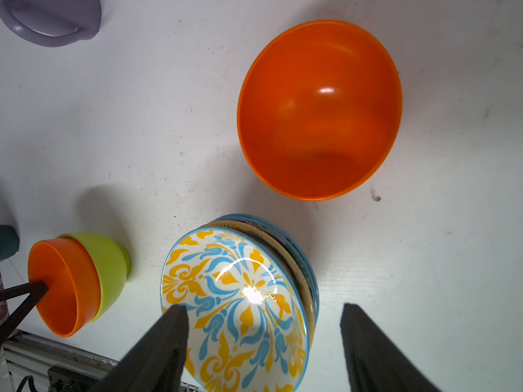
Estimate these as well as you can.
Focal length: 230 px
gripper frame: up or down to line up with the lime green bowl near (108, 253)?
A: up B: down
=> B
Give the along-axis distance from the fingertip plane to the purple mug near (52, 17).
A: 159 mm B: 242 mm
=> B
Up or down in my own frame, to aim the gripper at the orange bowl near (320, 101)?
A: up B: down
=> A
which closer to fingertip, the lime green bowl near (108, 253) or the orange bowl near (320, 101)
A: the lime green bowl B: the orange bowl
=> B
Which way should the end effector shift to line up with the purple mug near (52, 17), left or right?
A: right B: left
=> B
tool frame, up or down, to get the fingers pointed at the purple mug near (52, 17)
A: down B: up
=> B
